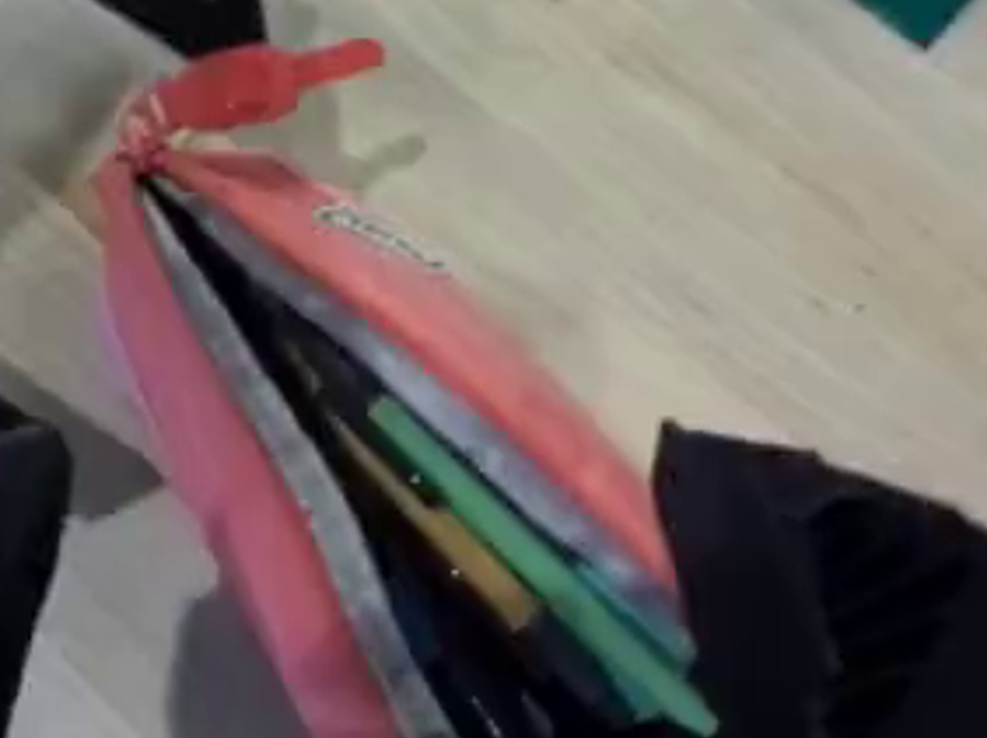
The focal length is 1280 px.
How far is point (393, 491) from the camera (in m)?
0.31
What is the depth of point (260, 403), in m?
0.28
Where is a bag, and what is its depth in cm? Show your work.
Position in the image: (414, 494)
Edges: (249, 609), (588, 420)
Size in the image = √((588 - 249)² + (609 - 420)²) = 388 px
Actual size ≈ 8.5 cm
Distance from the camera = focal length · actual size / size in the image = 1280 · 8.5 / 388 = 28.0 cm
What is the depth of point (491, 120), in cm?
37.7
